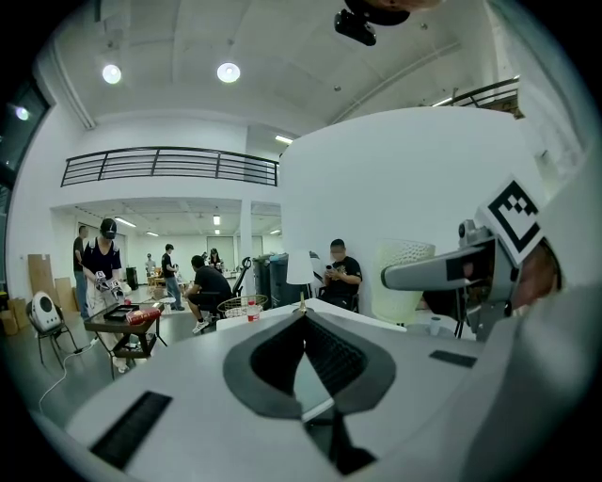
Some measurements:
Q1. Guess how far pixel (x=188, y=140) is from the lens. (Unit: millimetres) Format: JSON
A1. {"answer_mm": 2492}

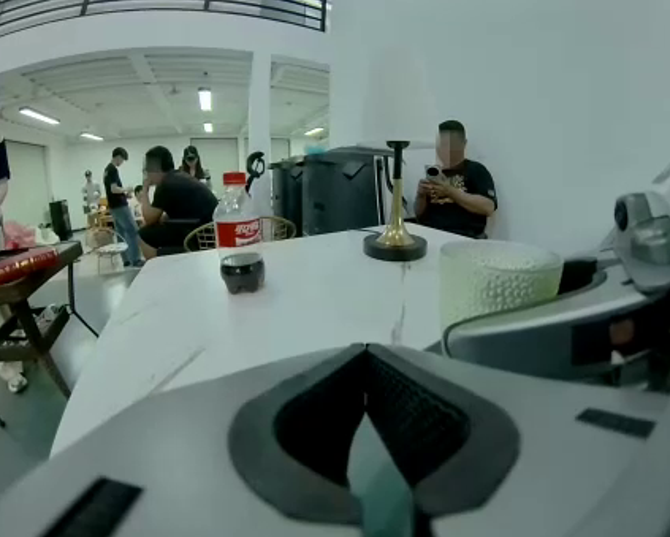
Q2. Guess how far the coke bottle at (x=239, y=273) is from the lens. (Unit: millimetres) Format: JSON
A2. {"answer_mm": 297}

